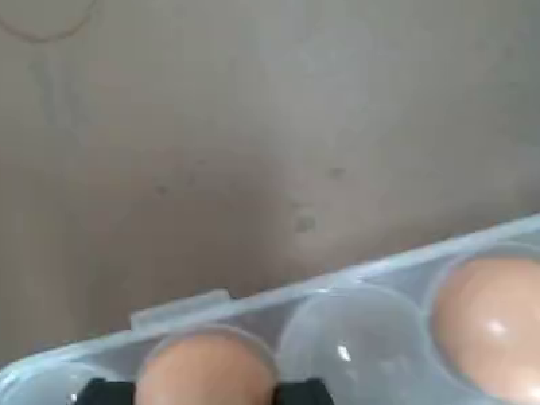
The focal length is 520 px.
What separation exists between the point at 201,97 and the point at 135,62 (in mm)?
26

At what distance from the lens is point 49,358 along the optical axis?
153 mm

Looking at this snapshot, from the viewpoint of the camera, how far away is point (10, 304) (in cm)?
18.5

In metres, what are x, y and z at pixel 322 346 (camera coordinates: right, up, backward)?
(0.017, -0.047, -0.169)

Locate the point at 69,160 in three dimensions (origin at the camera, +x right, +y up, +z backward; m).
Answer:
(-0.072, 0.015, -0.185)

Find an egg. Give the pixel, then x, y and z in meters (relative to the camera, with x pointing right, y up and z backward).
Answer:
[206, 400], at (-0.015, -0.046, -0.118)

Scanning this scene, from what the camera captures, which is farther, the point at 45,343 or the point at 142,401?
the point at 45,343

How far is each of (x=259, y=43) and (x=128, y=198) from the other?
72 millimetres

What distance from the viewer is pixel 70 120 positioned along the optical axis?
18.5 cm

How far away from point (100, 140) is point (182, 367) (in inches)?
3.83

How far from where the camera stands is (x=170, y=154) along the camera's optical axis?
7.34 inches

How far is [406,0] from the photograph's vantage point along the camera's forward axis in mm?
189

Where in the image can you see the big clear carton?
(400,312)

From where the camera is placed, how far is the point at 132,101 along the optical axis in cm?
18.6

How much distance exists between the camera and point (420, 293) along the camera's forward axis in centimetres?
16.4

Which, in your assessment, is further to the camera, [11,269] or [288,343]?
[11,269]

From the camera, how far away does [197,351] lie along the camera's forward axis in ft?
0.41

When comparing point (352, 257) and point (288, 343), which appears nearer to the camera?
point (288, 343)

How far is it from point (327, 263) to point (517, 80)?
0.09m
